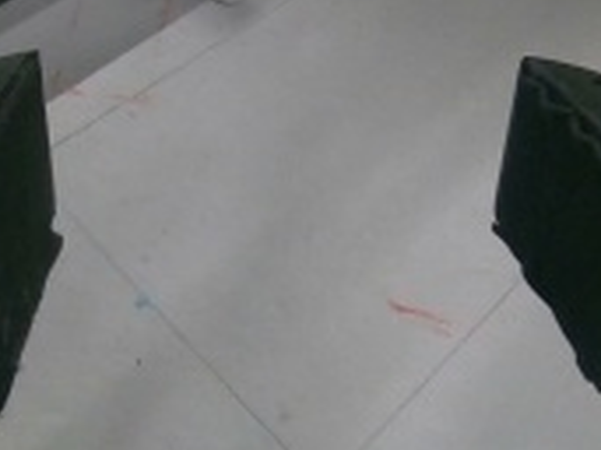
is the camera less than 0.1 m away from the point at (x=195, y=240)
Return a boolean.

False

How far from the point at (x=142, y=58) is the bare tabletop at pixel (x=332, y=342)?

Approximately 0.085 m

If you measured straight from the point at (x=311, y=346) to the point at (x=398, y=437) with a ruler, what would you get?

Approximately 0.024 m

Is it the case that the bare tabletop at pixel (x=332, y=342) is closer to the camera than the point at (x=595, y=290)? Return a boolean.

False

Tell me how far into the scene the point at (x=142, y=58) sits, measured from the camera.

Approximately 0.186 m

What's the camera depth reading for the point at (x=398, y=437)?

Approximately 0.151 m

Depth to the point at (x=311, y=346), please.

Approximately 0.157 m

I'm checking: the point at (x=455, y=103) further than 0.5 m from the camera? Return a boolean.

False

